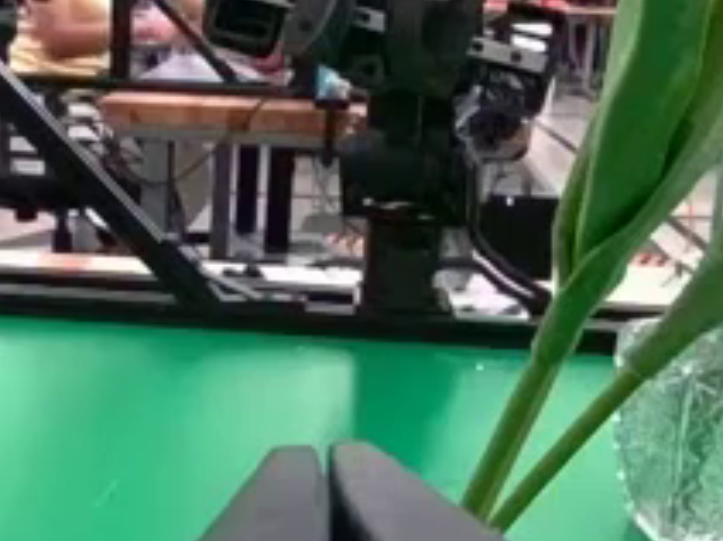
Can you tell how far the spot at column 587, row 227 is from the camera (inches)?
7.4 inches, roughly.

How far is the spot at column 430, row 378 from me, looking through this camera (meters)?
I'd say 0.726 meters.

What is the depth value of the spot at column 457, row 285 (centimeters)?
Close to 84.0 centimeters.

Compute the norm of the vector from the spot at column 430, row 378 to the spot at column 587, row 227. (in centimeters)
Somewhere around 54.5 centimeters.

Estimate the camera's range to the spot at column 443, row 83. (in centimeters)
Around 58.8 centimeters.

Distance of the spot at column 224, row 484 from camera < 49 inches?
yes

